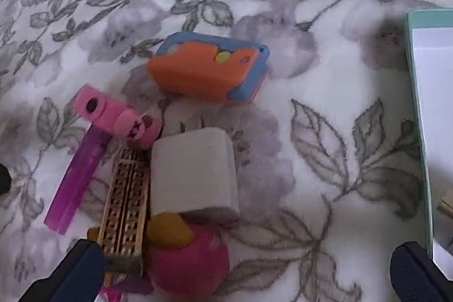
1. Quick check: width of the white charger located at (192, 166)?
1.7 in
